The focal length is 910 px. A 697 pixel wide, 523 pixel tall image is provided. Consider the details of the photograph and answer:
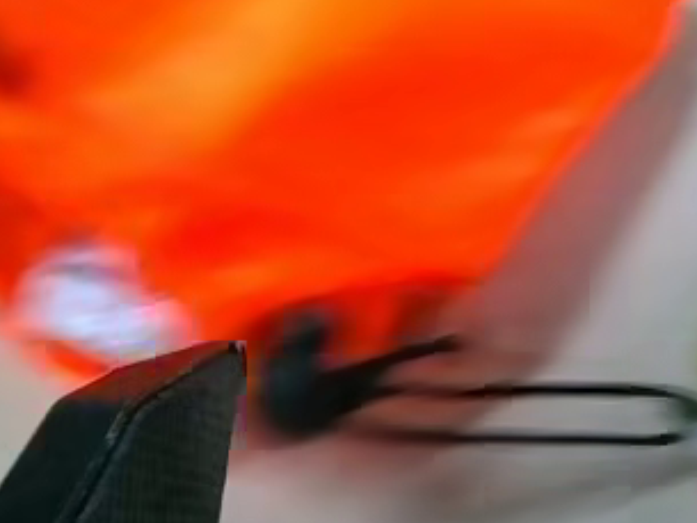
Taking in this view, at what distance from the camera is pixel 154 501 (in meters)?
0.075

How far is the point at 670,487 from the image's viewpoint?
0.494ft

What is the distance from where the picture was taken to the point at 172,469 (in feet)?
0.262

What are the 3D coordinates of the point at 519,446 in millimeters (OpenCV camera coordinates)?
(30, 33, 157)

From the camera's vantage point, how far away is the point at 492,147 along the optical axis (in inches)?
7.20

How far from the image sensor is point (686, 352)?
0.547 ft

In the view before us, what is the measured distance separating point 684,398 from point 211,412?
0.339 feet

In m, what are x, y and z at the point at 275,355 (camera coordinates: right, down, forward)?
(-0.011, 0.015, 0.148)

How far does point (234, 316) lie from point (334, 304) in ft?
0.053

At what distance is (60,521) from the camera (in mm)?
64

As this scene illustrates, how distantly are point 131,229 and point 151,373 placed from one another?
7.4cm

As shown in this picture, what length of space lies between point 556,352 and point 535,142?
4.5 cm

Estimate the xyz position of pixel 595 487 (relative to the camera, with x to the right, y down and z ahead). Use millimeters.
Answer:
(43, 39, 152)

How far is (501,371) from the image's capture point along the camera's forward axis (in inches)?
6.57

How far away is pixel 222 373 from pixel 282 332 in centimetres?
5.3

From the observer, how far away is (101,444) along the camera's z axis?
71mm

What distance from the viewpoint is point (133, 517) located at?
0.072m

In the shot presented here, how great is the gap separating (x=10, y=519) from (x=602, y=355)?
12.5cm
